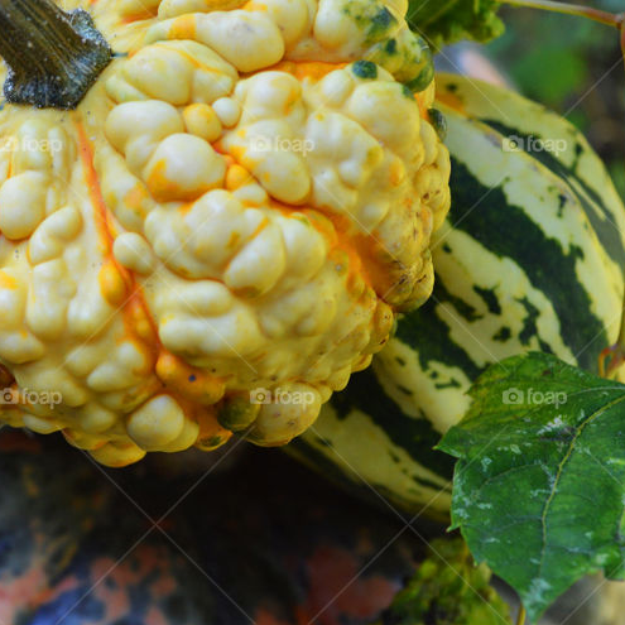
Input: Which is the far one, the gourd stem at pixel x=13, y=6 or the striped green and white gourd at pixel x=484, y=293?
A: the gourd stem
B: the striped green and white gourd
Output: B
